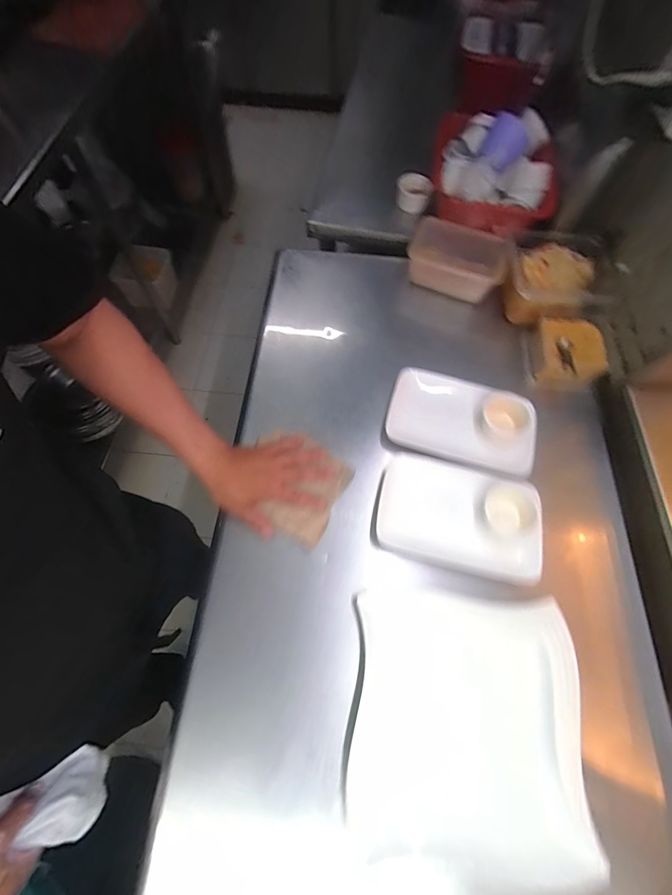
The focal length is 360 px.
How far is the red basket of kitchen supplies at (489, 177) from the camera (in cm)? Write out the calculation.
Endpoints: (502, 111), (502, 238)
True span ≈ 23.9 cm
Span in pixels = 238 - 111 = 127 px
Depth = focal length * true span / span in pixels = 360 * 23.9 / 127 = 67.7 cm
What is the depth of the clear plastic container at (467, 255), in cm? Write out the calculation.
Endpoints: (408, 246), (505, 278)
True span ≈ 20.1 cm
Span in pixels = sqrt((505 - 408)^2 + (278 - 246)^2) = 102 px
Depth = focal length * true span / span in pixels = 360 * 20.1 / 102 = 70.9 cm
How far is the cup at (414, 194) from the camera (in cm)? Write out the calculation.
Endpoints: (414, 172), (414, 215)
True span ≈ 8.6 cm
Span in pixels = 215 - 172 = 43 px
Depth = focal length * true span / span in pixels = 360 * 8.6 / 43 = 72.0 cm
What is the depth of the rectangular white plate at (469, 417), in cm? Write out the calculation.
Endpoints: (388, 404), (536, 441)
True span ≈ 23.9 cm
Span in pixels = sqrt((536 - 388)^2 + (441 - 404)^2) = 153 px
Depth = focal length * true span / span in pixels = 360 * 23.9 / 153 = 56.2 cm
